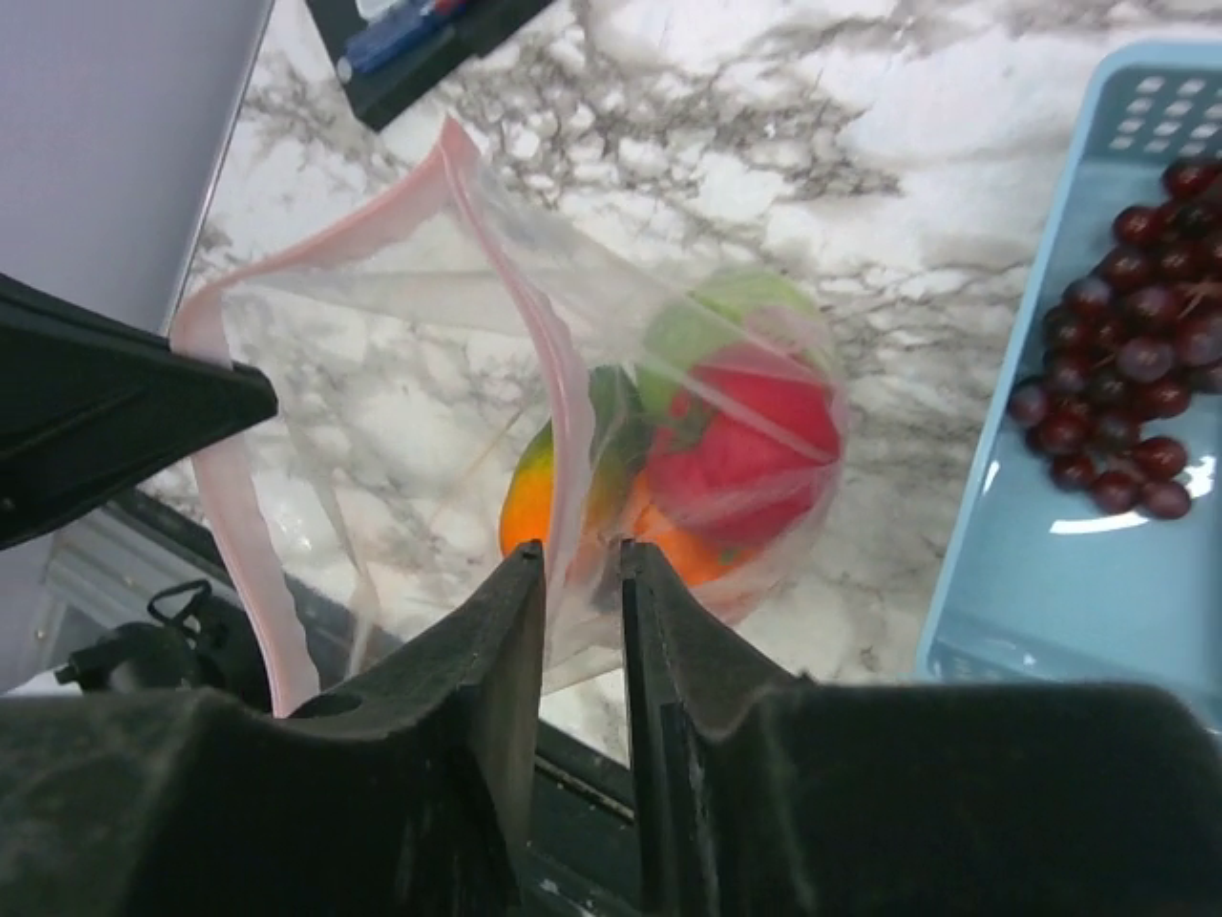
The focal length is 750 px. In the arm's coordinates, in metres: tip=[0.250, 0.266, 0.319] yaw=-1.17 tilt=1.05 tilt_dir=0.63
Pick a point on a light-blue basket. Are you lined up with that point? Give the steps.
Light-blue basket: pixel (1054, 593)
Spot straight below the gripper: (812, 559)
Offset right in the picture ≈ 0.121 m
Offset up in the picture ≈ -0.020 m
Picture right, in the arm's axes = (cos(yaw), sin(yaw)) = (cos(-1.17), sin(-1.17)) = (0.390, -0.921)
Picture up, in the arm's axes = (-sin(yaw), cos(yaw)) = (0.921, 0.390)
Move = offset right × picture right + offset up × picture up = 0.121 × (0.390, -0.921) + (-0.020) × (0.921, 0.390) = (0.029, -0.119) m
New position = tip + move = (0.250, 0.266) + (0.029, -0.119) = (0.279, 0.147) m
Distance to move = √(0.029² + (-0.119)²) = 0.122 m
Lined up (within 0.02 m)? 0.122 ≥ 0.02, so no
